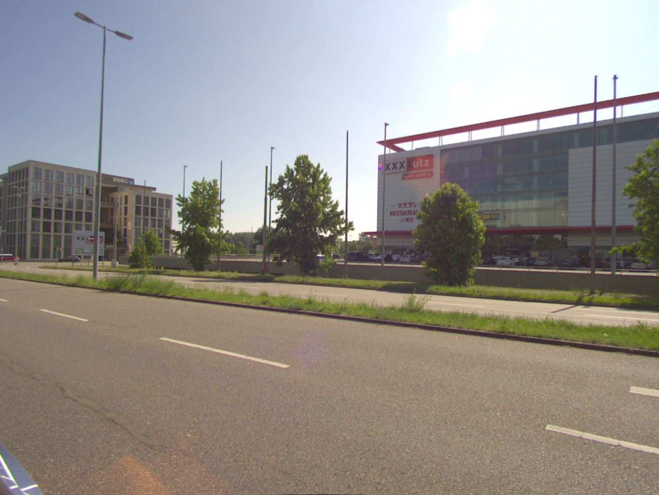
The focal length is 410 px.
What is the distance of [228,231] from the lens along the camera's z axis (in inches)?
1841

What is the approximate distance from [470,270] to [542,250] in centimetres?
4846

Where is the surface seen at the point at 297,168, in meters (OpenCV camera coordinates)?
(-2.80, -6.80, 36.29)

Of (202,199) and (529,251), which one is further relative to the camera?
(529,251)

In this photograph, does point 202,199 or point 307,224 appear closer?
point 307,224

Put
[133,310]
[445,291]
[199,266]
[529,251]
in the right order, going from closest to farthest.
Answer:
[133,310] → [445,291] → [199,266] → [529,251]

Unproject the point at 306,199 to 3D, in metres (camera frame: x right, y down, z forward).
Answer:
(-1.91, -3.88, 34.09)

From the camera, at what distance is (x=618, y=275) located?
87.8 feet

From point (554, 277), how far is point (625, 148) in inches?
2216

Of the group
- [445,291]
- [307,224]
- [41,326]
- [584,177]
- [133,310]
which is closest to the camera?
[41,326]

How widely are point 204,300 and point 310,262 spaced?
22.9 m

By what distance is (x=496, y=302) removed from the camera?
1786cm

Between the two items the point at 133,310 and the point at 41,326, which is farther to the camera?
the point at 133,310

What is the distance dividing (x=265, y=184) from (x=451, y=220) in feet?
58.1

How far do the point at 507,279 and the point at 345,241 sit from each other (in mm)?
12344

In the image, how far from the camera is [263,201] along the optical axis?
37310 millimetres

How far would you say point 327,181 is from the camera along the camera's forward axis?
1437 inches

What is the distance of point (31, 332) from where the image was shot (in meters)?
7.78

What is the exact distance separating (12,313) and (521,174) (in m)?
84.1

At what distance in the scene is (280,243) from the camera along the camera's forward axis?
114 ft

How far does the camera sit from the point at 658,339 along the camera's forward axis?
6.48 metres

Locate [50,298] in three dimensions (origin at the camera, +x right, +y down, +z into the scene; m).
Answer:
(-9.57, 1.68, 13.91)

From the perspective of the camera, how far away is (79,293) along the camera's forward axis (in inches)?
606
